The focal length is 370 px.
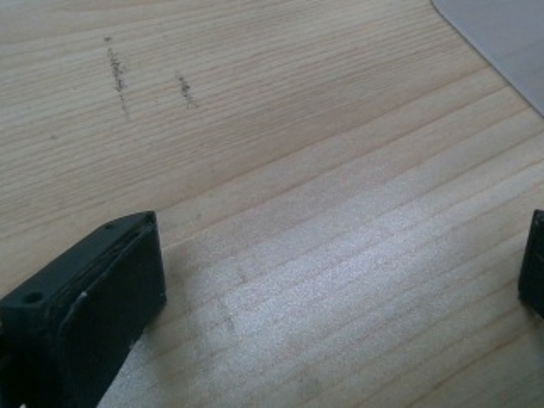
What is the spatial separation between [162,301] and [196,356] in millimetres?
16

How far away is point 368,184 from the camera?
0.110 m

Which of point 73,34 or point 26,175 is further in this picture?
point 73,34

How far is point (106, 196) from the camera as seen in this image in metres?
0.115

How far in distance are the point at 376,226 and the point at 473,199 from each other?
1.22 inches

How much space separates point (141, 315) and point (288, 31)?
114mm

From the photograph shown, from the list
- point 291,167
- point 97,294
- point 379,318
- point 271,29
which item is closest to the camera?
point 97,294

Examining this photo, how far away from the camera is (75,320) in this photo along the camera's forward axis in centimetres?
6.0

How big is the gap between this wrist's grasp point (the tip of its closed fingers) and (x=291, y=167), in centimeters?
2.3

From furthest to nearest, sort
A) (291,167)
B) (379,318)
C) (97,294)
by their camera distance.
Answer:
(291,167) → (379,318) → (97,294)

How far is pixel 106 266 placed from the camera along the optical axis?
0.223 ft

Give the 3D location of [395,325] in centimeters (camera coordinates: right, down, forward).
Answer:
(3.2, 3.1, 9.2)

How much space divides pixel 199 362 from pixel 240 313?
1.5 cm

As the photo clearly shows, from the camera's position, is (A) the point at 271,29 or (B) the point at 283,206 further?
(A) the point at 271,29

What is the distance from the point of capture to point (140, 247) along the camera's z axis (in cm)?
7.7

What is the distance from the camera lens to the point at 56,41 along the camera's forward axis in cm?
14.6

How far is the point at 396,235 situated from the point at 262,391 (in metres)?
0.054

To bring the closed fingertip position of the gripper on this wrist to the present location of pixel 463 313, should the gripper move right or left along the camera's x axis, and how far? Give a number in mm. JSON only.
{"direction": "right", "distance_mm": 31}

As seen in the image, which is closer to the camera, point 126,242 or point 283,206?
point 126,242

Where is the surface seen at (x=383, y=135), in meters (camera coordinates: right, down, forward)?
(0.036, -0.022, 0.118)

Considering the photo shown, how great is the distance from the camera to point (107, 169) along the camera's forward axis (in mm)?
119

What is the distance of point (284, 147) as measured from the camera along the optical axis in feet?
0.388

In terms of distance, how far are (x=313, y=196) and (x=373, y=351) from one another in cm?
4.6

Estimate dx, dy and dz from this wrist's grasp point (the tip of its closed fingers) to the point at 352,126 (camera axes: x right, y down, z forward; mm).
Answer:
(8, -33, 8)

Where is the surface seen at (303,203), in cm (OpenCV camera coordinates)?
(1.0, 0.0, 10.9)

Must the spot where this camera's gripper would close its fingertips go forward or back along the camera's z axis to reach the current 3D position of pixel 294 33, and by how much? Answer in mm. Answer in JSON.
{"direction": "forward", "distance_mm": 28}

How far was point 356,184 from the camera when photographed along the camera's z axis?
111mm
